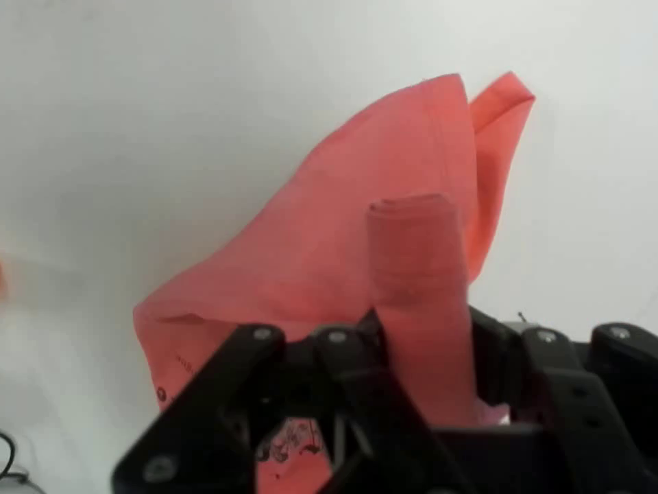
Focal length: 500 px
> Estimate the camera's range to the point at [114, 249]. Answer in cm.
About 39.1 cm.
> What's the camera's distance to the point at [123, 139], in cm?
About 35.9 cm.
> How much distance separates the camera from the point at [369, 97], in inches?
About 13.7 in.
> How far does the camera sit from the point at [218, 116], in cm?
About 35.3 cm.
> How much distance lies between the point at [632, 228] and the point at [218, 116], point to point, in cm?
About 31.6 cm.
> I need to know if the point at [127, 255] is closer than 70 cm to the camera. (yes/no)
Yes.
